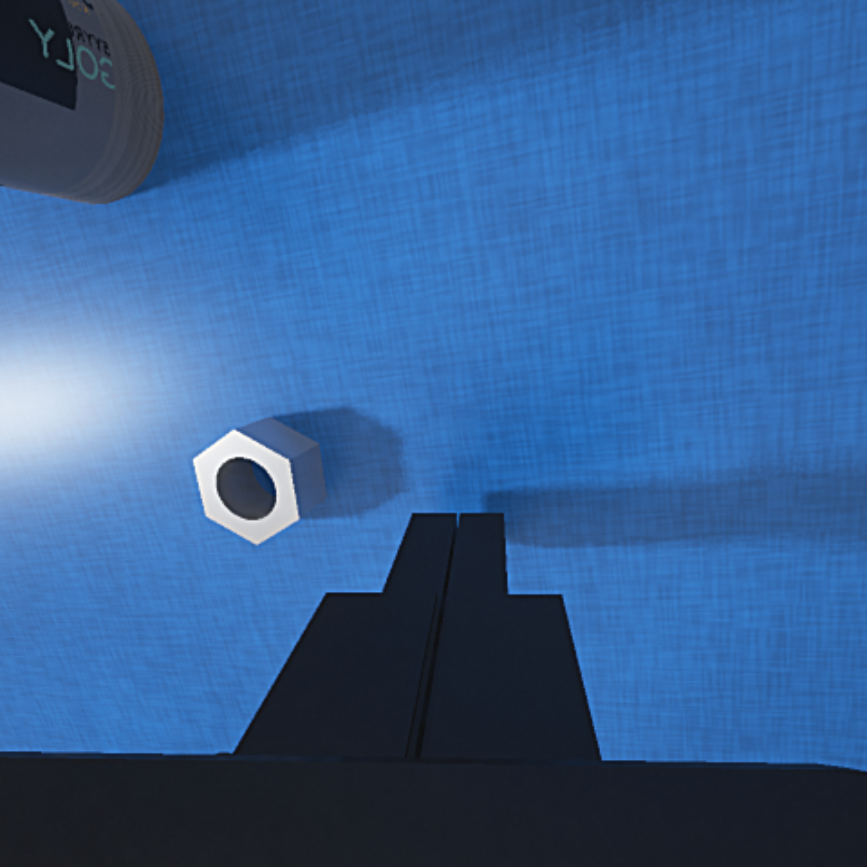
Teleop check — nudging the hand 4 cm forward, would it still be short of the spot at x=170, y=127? no
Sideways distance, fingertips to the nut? Around 7.1 cm left.
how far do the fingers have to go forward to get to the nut 1.3 cm more.
